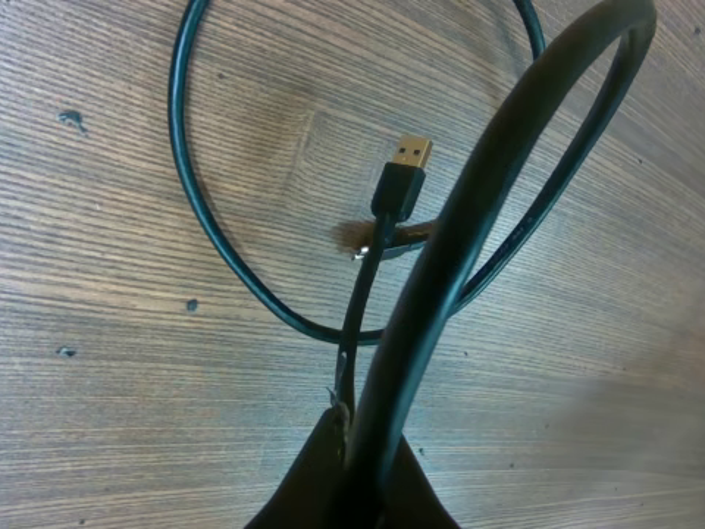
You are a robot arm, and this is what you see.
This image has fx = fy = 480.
Q: Depth reading at the surface at (25,153)?
A: about 15.6 centimeters
Q: The surface at (375,465) is how far from the camera?
A: about 6.5 centimeters
Q: I want to know how far the surface at (401,354) is from the camera.
A: about 6.2 centimeters
Q: Is the surface at (426,456) or is the surface at (25,33) the farther one from the camera?
A: the surface at (426,456)
